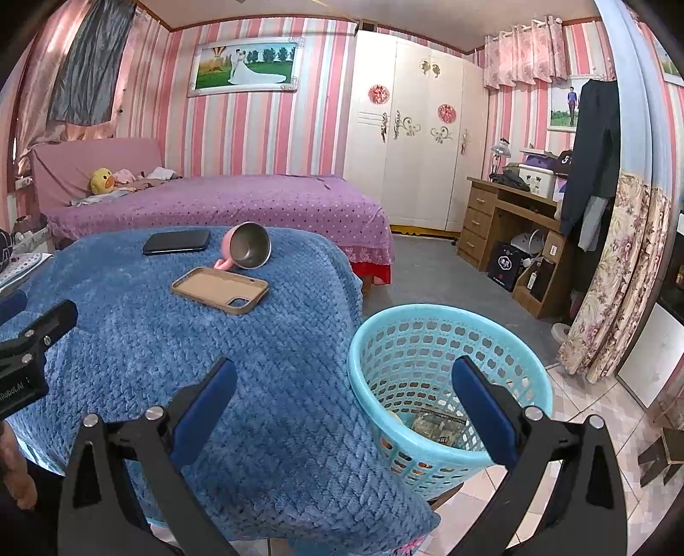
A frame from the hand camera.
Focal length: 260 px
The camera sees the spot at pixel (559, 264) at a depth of 119cm.
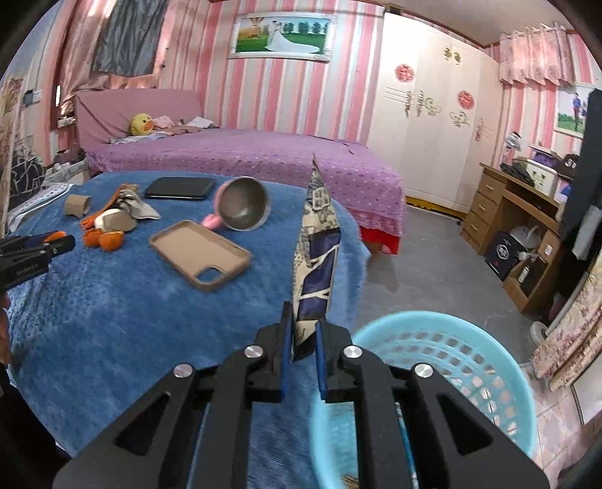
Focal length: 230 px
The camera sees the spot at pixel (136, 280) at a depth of 22cm.
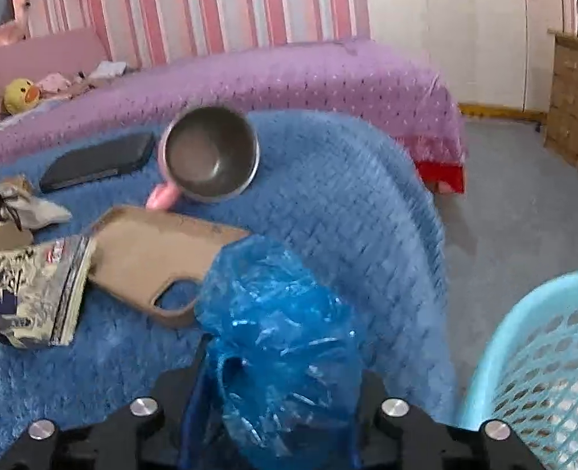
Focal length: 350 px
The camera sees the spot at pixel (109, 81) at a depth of 206cm.
